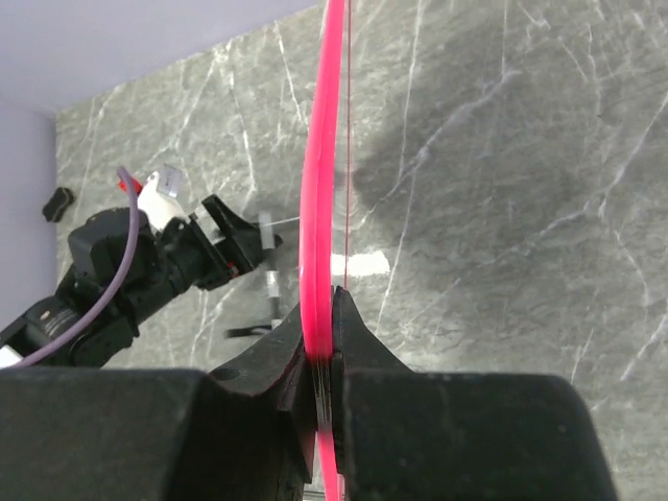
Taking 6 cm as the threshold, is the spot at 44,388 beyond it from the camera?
No.
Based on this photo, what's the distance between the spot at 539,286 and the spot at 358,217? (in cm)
24.0 cm.
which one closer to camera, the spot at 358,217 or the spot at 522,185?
The spot at 522,185.
